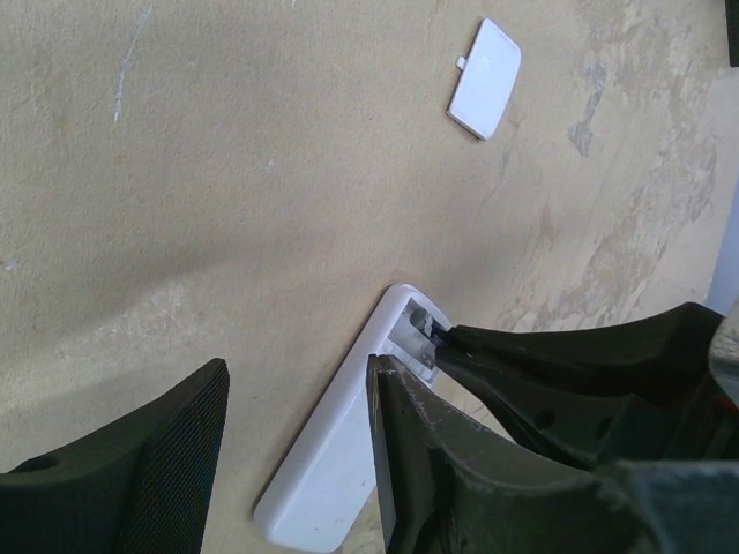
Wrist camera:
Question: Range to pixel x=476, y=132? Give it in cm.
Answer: around 25 centimeters

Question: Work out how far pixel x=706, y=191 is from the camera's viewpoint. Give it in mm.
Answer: around 512 millimeters

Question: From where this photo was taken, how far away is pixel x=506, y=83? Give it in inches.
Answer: around 10 inches

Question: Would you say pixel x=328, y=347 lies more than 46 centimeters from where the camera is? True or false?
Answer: false

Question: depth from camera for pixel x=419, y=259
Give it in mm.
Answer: around 255 millimeters

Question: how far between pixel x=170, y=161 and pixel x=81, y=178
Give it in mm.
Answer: around 28 millimeters

